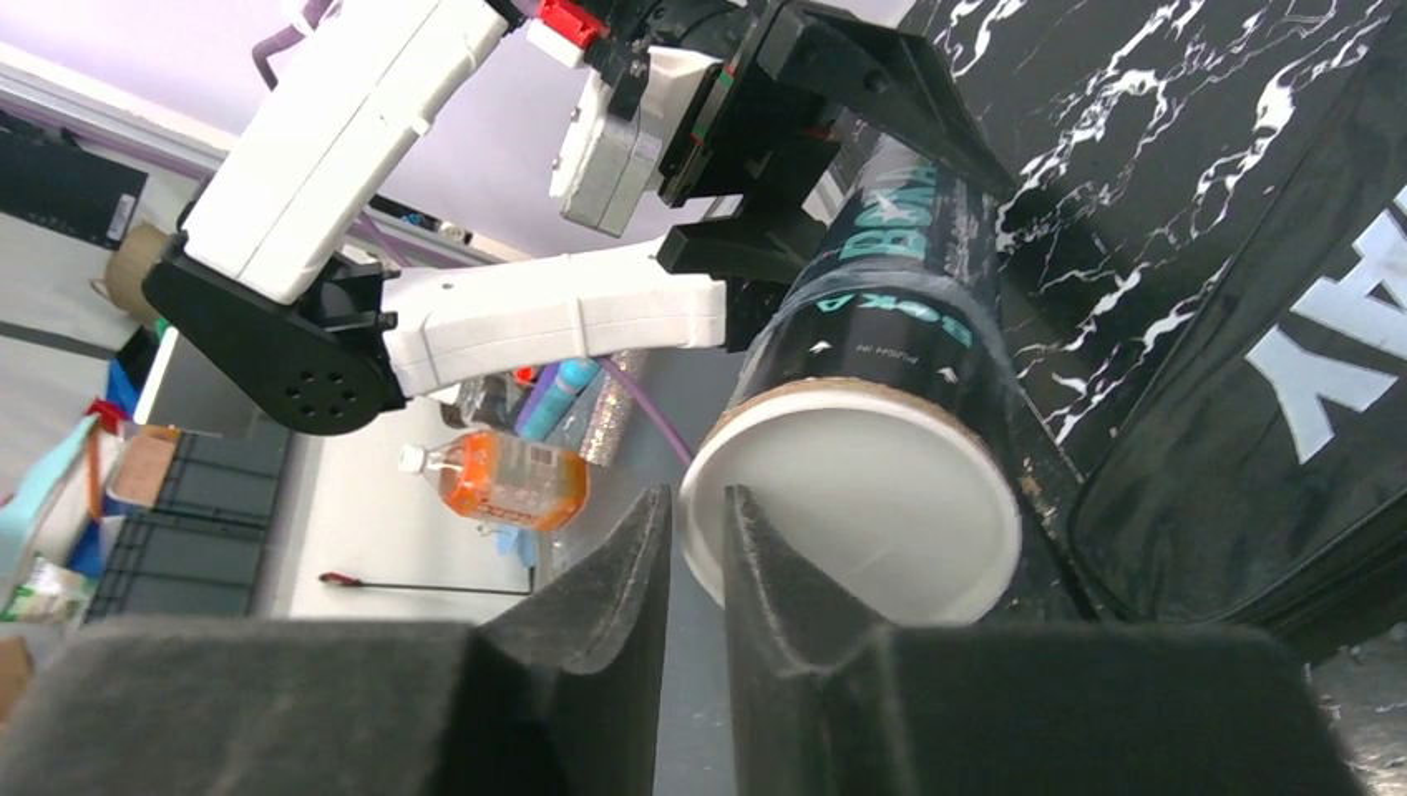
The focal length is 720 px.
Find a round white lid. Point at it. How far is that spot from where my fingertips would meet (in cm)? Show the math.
Where the fingertips would meet: pixel (696, 501), depth ≈ 14.9 cm
Round white lid: pixel (876, 481), depth ≈ 13.4 cm
Ahead = object depth − fingertip depth = 13.4 − 14.9 = -1.5 cm
Right of the fingertips ≈ 3.4 cm
Down from the fingertips ≈ -0.6 cm
Total distance = √(ahead² + right² + down²) = √((-1.5)² + 3.4² + (-0.6)²) = 3.8 cm
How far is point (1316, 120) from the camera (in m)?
0.326
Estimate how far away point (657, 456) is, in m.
0.722
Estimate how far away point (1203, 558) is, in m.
0.300
